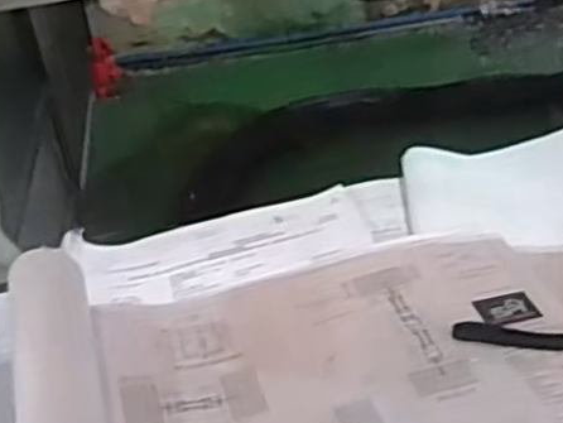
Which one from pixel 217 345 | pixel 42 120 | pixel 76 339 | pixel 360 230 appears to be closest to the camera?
pixel 76 339

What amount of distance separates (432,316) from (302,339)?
0.258 ft

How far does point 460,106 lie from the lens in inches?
109.67

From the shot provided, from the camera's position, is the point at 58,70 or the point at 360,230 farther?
the point at 58,70

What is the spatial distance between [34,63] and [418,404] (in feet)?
7.19

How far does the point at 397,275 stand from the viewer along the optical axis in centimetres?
57.1

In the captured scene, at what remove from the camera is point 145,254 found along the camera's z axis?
65.7cm

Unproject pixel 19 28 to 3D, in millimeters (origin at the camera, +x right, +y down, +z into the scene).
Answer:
(-669, -469, 2381)

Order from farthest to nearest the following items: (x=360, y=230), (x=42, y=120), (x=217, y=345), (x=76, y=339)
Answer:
(x=42, y=120)
(x=360, y=230)
(x=217, y=345)
(x=76, y=339)

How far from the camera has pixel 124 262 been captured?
0.65m

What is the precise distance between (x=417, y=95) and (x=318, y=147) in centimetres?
35.5

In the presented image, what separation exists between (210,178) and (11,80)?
661mm

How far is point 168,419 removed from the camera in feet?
1.61

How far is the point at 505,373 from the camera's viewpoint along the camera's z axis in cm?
48.8

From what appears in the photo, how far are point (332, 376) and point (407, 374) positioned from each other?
1.68 inches

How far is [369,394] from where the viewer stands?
48.8cm

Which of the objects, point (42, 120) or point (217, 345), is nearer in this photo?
point (217, 345)

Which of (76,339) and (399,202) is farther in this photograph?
(399,202)

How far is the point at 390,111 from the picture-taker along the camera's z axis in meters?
2.73

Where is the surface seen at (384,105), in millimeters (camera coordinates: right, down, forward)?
(314, -322, 2758)

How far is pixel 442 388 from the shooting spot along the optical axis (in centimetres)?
48.3

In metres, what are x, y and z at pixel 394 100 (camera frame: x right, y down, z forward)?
(0.348, -0.342, 2.788)

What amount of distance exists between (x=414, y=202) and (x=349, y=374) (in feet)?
0.62
